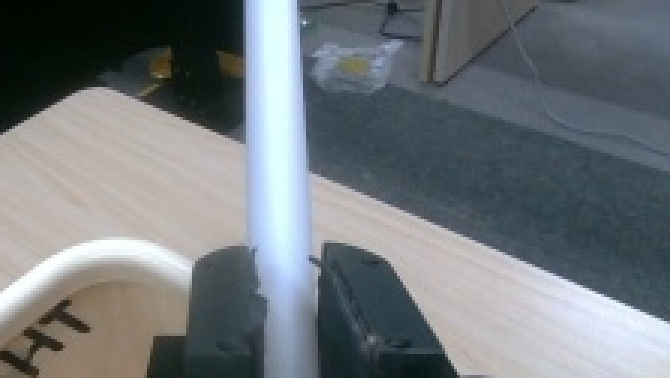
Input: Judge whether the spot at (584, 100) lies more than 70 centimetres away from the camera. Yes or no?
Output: yes
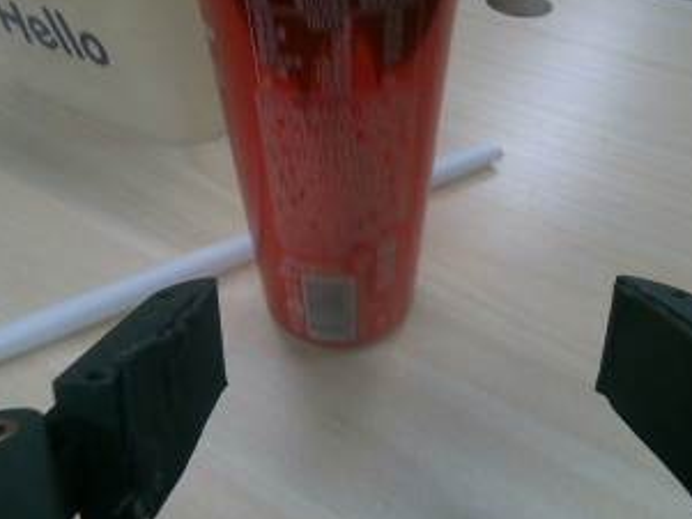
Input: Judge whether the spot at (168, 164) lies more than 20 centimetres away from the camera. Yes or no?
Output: yes
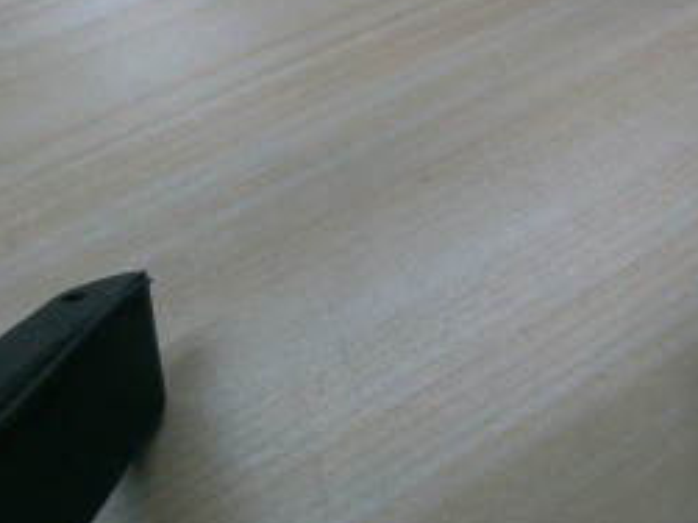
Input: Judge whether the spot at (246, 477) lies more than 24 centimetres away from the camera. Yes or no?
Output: no
